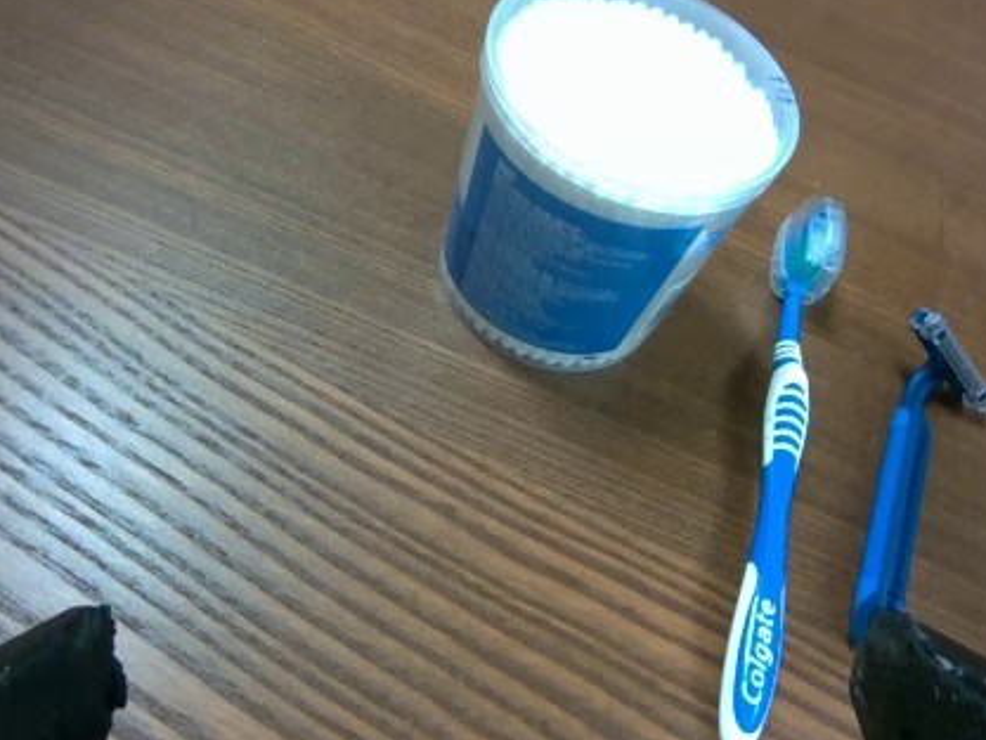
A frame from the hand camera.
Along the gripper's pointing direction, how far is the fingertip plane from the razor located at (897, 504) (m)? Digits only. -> 0.122
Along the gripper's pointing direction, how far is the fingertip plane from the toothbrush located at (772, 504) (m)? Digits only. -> 0.112
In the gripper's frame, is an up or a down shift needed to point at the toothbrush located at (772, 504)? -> down
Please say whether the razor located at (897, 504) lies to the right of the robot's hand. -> yes
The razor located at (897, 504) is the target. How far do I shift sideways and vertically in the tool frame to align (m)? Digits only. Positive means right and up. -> 0.125, -0.067
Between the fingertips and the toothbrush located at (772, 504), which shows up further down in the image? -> the fingertips
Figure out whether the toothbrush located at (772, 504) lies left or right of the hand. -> right
